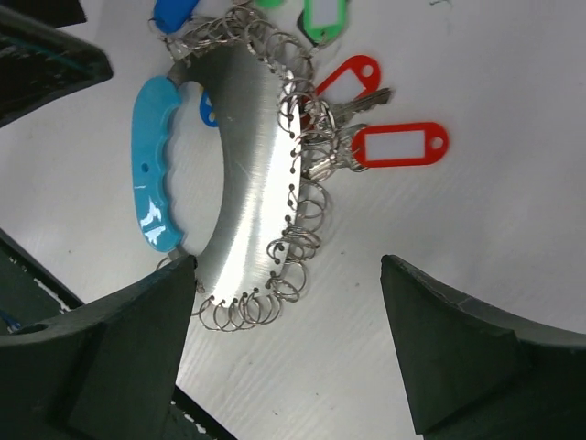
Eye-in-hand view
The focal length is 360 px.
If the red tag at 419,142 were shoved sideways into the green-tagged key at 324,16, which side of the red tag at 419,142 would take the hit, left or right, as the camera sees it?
left
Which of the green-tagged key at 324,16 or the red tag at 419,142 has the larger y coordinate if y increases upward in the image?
the green-tagged key
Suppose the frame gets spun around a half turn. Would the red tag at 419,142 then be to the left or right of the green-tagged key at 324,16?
left
